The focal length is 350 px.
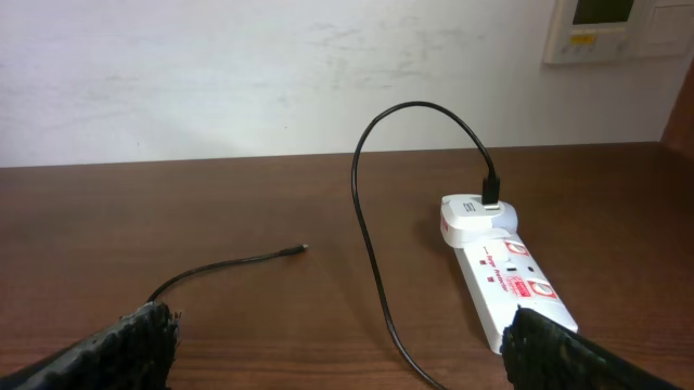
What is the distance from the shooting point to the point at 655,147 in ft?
2.009

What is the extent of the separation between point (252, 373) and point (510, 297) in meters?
0.216

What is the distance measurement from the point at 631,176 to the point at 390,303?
18.02 inches

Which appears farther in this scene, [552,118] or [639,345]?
[552,118]

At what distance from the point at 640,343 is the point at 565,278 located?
0.076 metres

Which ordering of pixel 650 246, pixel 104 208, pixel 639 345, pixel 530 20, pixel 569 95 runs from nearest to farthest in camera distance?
pixel 639 345
pixel 650 246
pixel 104 208
pixel 530 20
pixel 569 95

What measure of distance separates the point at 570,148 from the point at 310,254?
517 millimetres

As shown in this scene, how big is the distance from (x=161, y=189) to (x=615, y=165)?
28.39 inches

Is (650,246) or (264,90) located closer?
(650,246)

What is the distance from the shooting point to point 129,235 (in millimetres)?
441

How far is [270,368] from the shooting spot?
0.902 ft

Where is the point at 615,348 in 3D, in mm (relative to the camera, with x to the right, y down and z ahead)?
(213, 122, 274)

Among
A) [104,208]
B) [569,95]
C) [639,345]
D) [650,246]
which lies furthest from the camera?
[569,95]

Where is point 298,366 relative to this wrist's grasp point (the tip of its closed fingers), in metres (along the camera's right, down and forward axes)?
(-0.035, 0.101, 0.180)

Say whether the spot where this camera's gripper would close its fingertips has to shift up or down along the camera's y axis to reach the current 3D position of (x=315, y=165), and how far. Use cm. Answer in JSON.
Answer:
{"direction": "up", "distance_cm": 8.4}

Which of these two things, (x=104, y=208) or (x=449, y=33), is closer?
(x=104, y=208)

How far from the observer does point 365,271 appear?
369 mm

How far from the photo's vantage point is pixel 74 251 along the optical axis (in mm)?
416

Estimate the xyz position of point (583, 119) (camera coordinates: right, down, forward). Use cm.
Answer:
(42.4, -13.1, 61.7)

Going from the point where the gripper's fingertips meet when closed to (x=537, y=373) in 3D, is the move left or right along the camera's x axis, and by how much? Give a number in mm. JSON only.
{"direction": "right", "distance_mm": 45}

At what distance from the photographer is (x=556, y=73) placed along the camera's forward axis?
577 millimetres

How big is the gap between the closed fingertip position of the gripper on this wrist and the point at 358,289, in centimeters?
25.8

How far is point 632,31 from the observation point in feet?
1.789

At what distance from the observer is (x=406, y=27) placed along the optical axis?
0.539 meters

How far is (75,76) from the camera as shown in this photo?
562mm

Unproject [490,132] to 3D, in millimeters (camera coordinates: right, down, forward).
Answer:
(262, -109, 626)

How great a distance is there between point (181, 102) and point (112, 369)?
59.4cm
